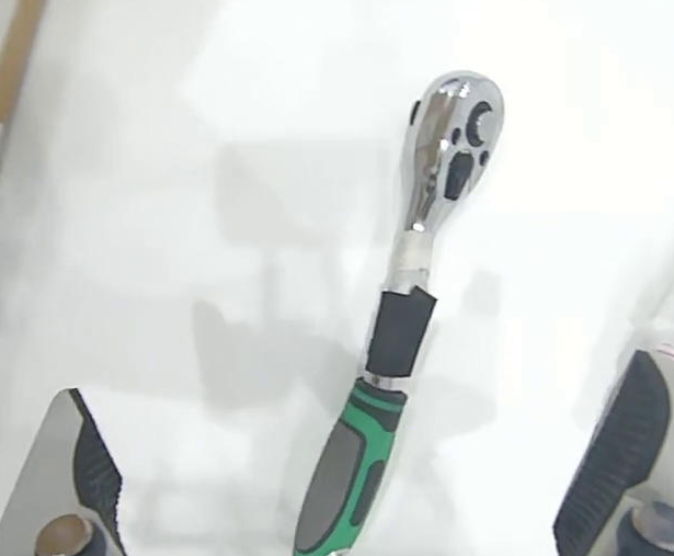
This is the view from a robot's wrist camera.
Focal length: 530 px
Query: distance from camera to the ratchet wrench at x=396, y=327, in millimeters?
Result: 202 millimeters, roughly.
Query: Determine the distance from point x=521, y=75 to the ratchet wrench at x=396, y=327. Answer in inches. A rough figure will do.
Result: Roughly 5 inches.
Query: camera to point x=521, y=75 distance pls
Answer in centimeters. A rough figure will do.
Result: That's 22 centimeters.
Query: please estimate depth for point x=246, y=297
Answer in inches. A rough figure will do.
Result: It's roughly 9 inches from the lens.
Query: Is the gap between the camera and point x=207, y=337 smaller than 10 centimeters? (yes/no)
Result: No
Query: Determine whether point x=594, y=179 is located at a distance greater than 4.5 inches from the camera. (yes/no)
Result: Yes
